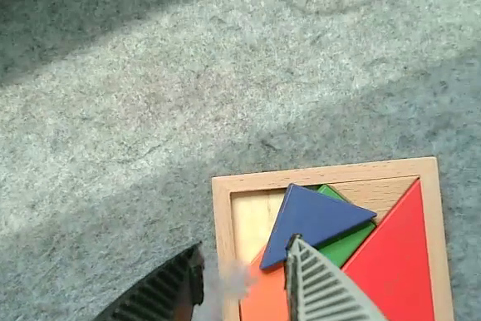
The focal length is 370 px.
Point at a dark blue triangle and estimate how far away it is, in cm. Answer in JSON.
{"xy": [311, 214], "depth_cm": 19.2}
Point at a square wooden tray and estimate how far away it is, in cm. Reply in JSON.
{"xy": [230, 189], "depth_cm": 20.5}
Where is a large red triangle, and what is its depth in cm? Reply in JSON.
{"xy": [389, 266], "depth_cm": 19.6}
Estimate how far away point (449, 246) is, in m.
0.203
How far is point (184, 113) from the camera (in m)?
0.219
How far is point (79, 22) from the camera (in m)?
0.227
